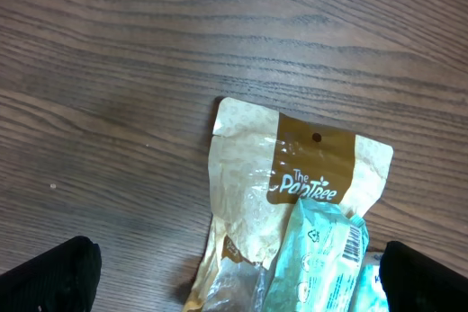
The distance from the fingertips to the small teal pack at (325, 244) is 12.5 cm.
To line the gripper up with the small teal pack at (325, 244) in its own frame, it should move 6.1 cm right and 7.3 cm down.
